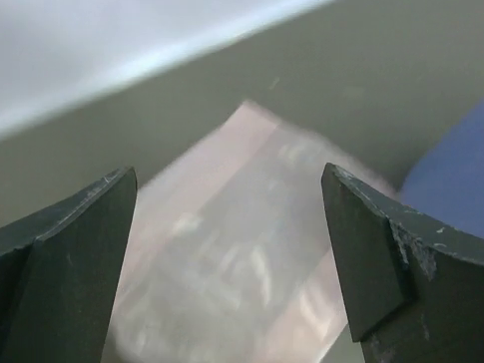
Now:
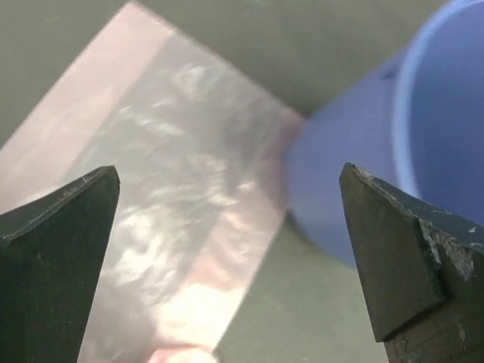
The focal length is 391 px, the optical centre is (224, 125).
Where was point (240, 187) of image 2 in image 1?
hidden
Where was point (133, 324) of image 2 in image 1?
[233, 349]
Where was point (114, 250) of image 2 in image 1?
[226, 281]
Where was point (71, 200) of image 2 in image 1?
on the gripper
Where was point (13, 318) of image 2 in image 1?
on the gripper
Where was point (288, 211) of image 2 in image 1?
hidden
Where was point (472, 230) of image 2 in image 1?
on the gripper
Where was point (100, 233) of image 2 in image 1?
on the gripper
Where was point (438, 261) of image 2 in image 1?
on the gripper
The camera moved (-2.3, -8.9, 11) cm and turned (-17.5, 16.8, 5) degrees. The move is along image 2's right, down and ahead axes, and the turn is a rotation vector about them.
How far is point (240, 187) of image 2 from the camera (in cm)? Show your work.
Match in image 1: hidden, so can't triangulate
Estimated depth ≈ 47.7 cm
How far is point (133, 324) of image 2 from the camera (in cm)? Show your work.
Match in image 1: (233, 349)
Lens distortion: small
Without the rotation = (233, 349) rotated by (17.5, -16.8, -5) degrees = (134, 217)
Shift in y = 217 − 324 = -107 px
Pixels from centre = 217 − 125 = 92 px
Depth = (focal length × move down − pixels from centre × move ahead) ÷ shift = (391 × (-8.9) − 92 × 11) ÷ (-107) = (-3479.9 − 1012) ÷ (-107) = -4491.9 ÷ (-107) = 42.0 cm
